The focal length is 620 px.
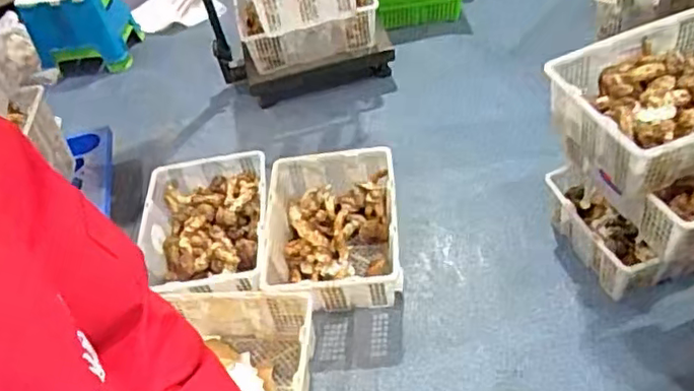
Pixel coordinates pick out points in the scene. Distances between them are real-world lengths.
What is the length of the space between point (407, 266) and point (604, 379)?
1.810 feet

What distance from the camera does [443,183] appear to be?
6.226 feet

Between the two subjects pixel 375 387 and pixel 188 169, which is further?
pixel 188 169

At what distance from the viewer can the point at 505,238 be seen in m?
1.68

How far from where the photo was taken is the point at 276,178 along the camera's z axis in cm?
179.5

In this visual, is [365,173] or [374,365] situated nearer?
[374,365]

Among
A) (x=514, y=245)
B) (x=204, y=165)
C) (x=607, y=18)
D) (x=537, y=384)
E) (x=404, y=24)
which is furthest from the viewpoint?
(x=404, y=24)

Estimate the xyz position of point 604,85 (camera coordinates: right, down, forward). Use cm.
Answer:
(58.5, -24.8, 144.4)

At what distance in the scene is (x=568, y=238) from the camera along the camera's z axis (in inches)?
63.95

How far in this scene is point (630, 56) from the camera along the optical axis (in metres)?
1.44

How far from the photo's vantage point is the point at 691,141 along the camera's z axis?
1.20 m

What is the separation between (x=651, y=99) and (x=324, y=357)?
0.94m

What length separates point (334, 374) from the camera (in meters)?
1.49

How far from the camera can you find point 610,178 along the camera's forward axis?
1.36 meters

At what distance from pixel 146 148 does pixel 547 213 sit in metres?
1.48

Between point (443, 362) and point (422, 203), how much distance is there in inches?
20.82

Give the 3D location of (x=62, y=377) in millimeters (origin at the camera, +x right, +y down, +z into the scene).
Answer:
(-118, 75, 252)

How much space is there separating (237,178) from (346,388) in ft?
2.40

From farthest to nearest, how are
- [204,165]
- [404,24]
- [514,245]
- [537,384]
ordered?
1. [404,24]
2. [204,165]
3. [514,245]
4. [537,384]

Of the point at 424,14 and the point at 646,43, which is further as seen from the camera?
the point at 424,14

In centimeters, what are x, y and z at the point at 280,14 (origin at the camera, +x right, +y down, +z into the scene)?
(-22.1, -59.5, 209.6)

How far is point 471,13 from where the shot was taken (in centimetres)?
266.6

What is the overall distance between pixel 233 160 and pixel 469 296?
2.645 feet
